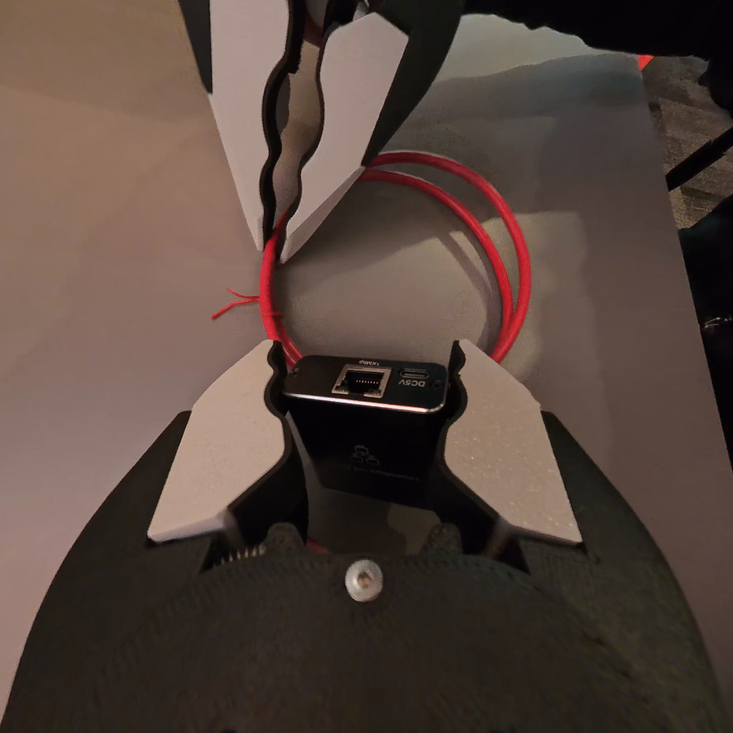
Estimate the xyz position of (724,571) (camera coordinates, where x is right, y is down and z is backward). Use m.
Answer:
(0.199, 0.114, -0.172)

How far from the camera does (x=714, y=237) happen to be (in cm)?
24.2

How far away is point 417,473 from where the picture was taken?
0.104m

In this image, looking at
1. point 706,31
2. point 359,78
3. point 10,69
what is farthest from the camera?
point 706,31

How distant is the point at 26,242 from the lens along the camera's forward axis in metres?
0.150

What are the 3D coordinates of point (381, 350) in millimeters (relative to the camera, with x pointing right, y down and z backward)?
(8, -9, -170)

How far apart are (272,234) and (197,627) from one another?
15.8 centimetres

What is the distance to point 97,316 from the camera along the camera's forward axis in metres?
0.148

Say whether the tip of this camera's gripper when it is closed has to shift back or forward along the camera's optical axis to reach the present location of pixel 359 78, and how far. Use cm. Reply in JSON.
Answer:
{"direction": "back", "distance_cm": 3.4}

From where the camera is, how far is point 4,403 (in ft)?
0.435

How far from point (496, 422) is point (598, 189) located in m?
0.253

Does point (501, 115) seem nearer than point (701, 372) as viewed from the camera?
No

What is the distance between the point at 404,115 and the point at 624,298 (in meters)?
0.193

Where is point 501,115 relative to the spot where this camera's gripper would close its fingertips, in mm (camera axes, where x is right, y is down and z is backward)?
(102, -181, -92)

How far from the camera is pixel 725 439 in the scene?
0.664ft

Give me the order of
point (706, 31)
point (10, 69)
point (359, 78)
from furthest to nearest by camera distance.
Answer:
point (706, 31)
point (10, 69)
point (359, 78)

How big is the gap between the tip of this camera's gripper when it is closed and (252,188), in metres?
0.085

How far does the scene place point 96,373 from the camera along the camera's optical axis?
14.2cm

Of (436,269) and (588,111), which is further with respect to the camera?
(588,111)

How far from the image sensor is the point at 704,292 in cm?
22.8

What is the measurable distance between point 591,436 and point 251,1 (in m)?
0.243

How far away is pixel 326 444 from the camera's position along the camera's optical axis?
10.7cm

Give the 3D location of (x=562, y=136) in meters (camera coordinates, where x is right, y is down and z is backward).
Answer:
(0.154, -0.180, -0.241)

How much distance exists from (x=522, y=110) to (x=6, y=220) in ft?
1.102

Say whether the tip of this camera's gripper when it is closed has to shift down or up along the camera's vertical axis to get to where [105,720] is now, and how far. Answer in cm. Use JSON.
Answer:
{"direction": "down", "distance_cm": 5.3}

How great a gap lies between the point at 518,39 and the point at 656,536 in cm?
38.3

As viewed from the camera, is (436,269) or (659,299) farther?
(659,299)
